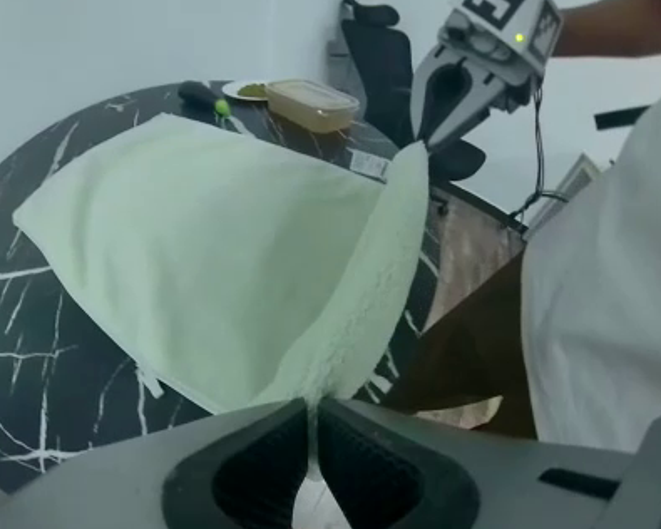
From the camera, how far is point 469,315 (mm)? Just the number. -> 306
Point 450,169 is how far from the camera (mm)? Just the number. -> 1090
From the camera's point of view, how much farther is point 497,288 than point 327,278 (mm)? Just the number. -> 48
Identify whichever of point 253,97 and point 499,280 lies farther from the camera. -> point 253,97
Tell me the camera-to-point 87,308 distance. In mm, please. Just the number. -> 158
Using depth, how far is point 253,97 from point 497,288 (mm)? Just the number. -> 537
